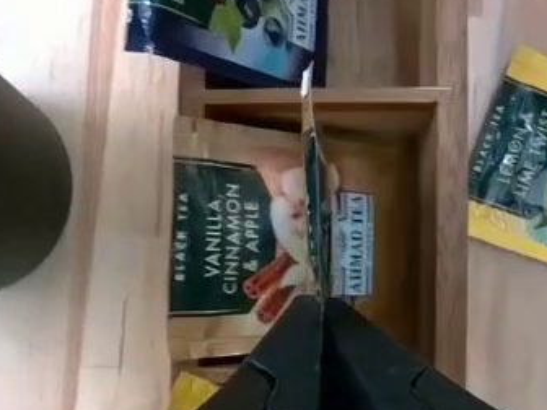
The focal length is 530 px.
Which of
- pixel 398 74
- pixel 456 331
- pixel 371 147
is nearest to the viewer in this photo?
pixel 456 331

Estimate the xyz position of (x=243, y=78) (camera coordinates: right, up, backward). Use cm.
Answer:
(-0.9, 3.6, -15.4)

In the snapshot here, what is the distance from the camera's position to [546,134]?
177mm

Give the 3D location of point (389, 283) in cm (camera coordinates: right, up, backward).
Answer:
(3.5, -2.4, -15.5)

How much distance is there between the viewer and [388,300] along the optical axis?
0.153 meters

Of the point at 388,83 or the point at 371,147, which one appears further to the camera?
the point at 388,83

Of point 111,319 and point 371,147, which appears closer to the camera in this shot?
point 371,147

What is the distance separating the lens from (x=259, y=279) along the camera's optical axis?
14.6 cm

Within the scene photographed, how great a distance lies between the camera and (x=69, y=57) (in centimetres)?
21.1

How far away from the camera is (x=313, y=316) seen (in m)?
0.092

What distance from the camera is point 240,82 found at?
15.4 centimetres

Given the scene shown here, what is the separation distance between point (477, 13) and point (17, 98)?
0.528 feet

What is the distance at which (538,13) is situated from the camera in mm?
185

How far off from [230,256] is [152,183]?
6.9 cm

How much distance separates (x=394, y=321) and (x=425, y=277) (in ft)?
0.055

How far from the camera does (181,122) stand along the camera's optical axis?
0.146 m

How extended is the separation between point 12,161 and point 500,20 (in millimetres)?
167
